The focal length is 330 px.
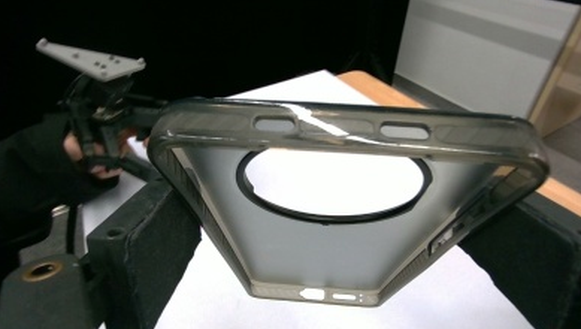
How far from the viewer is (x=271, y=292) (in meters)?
0.17

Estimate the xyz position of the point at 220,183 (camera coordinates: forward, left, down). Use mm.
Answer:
(74, 16, 4)

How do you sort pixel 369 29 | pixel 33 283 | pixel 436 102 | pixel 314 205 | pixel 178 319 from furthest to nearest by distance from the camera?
pixel 436 102 → pixel 369 29 → pixel 314 205 → pixel 178 319 → pixel 33 283

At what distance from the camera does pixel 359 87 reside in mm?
695

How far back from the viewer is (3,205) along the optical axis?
383 millimetres

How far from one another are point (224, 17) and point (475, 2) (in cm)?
107.3

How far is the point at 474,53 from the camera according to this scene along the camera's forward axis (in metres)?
1.45

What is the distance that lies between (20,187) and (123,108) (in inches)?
6.00

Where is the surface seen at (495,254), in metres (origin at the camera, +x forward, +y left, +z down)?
(0.081, -0.052, 0.023)

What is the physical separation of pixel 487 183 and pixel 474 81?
1.70 meters

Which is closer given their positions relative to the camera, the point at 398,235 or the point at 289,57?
the point at 398,235

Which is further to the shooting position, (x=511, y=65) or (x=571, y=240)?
(x=511, y=65)

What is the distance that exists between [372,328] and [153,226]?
0.929 feet

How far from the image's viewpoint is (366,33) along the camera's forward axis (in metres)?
1.52

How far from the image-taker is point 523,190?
60 mm

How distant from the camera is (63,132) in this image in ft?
1.20

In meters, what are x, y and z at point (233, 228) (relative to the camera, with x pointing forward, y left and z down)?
(0.096, 0.017, 0.019)

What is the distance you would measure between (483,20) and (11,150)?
64.09 inches

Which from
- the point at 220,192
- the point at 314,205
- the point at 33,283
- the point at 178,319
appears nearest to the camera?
the point at 33,283

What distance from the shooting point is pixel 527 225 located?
0.07 meters

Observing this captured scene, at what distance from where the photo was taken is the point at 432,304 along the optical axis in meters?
0.31
